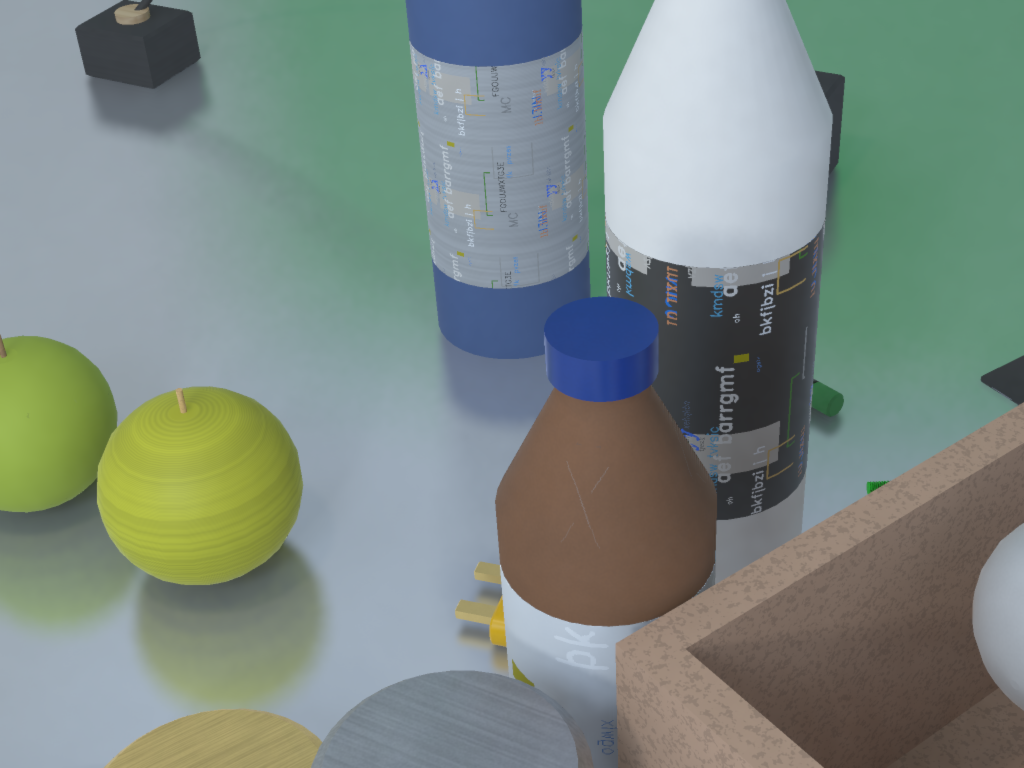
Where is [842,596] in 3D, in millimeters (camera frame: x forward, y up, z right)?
(441, -62, 96)

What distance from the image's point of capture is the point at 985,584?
0.430 meters

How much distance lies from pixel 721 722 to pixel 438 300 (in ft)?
1.257

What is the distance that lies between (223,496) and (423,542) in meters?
0.094

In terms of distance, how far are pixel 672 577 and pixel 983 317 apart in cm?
37.4

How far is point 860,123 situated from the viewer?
35.36 inches

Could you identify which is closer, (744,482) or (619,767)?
(619,767)

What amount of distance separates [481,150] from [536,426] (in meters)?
0.268

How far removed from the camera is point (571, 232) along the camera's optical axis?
2.292 ft

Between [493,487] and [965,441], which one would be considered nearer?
[965,441]

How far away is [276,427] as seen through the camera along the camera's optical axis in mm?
594

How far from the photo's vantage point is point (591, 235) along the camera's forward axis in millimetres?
812

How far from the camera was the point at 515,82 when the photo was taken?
2.101ft

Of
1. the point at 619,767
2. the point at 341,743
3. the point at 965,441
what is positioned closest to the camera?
the point at 341,743

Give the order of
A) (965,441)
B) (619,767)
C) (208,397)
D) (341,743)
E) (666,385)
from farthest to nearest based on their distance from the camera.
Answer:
(208,397) > (666,385) > (965,441) > (619,767) > (341,743)

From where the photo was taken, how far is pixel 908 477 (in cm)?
45.4

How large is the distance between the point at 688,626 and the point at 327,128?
590 millimetres

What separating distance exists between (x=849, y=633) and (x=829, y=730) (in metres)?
0.040

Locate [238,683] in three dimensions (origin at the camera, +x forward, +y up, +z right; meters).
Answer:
(0.565, -0.111, -0.102)

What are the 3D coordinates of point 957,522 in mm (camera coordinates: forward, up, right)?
(463, -42, 136)

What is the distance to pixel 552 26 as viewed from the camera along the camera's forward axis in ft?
2.082

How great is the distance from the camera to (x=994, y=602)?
1.385 ft
